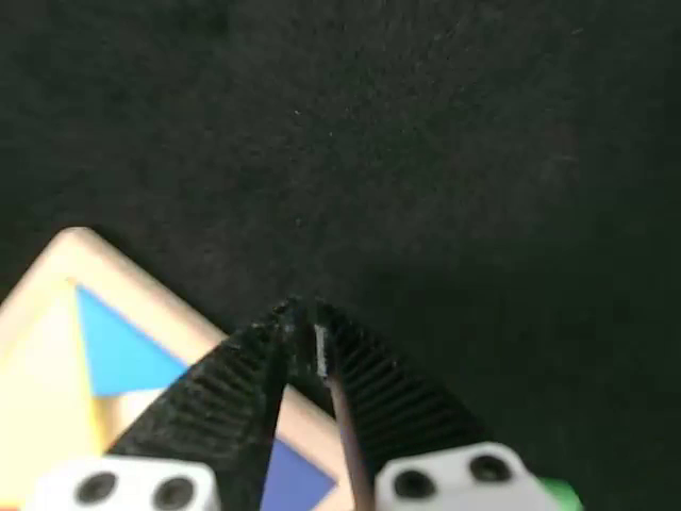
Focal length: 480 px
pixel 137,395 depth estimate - 15.3 cm.
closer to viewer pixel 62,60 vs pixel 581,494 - Pixel 62,60.
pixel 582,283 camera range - 15.4 cm.
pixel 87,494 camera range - 6.8 cm.
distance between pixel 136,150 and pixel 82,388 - 7.5 cm.
